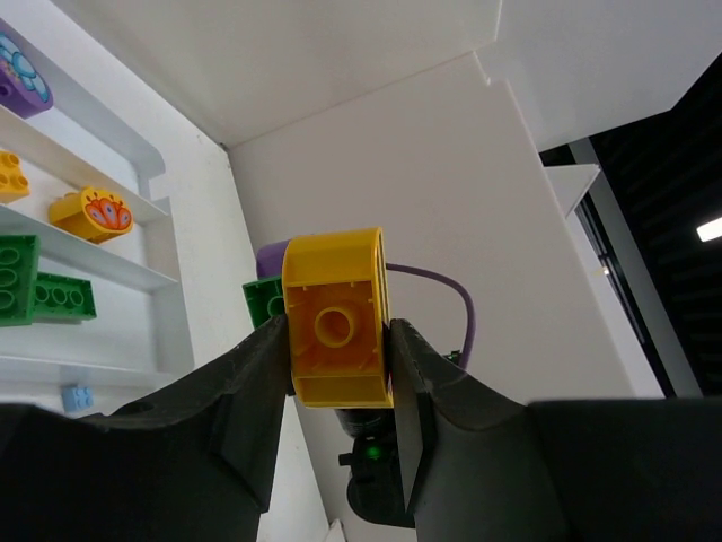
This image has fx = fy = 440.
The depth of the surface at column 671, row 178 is 2798 mm.
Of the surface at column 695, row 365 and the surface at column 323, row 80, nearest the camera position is the surface at column 323, row 80.
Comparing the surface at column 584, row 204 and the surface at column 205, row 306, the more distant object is the surface at column 584, row 204.
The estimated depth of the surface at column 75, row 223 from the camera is 353 mm.
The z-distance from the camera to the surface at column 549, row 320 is 737 mm.
